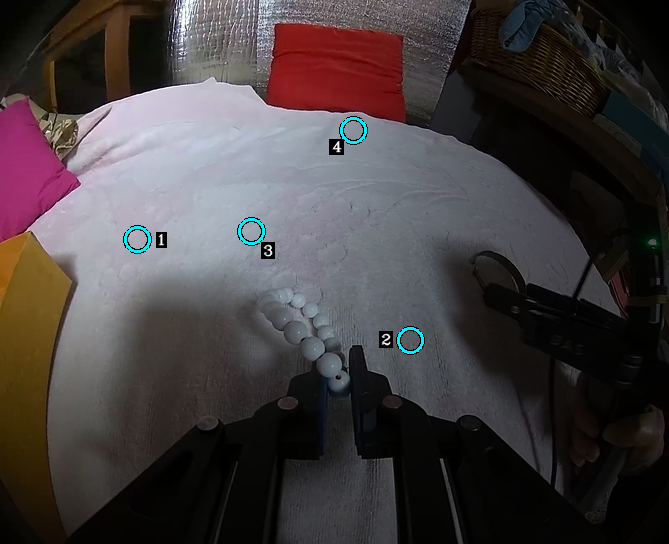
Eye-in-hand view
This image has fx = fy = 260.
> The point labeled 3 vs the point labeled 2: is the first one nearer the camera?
No.
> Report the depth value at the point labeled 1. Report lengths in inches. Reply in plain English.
6.8 inches, roughly.
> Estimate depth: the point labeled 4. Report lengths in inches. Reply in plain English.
Close to 15.2 inches.
